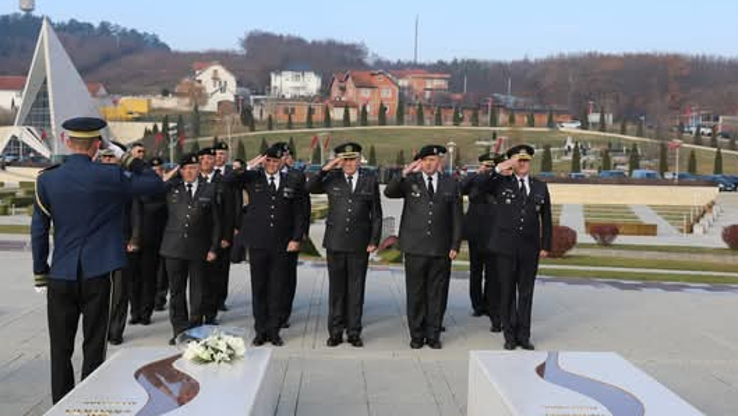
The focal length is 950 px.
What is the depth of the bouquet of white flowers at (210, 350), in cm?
505.1
